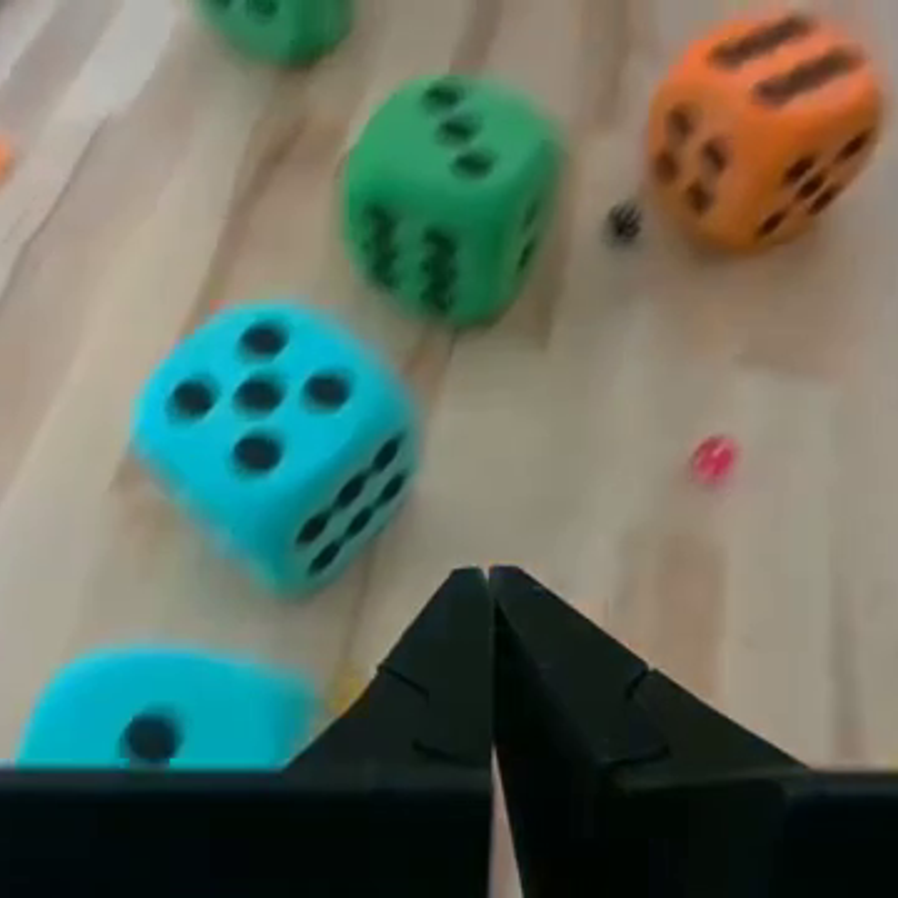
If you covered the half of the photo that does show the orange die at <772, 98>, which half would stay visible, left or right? Left
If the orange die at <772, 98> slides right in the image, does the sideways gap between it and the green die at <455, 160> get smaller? No
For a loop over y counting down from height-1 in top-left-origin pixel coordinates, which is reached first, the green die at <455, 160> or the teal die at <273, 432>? The teal die
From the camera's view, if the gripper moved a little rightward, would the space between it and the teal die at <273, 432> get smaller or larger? Larger
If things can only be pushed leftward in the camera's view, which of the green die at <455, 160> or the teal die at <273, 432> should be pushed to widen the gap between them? The teal die
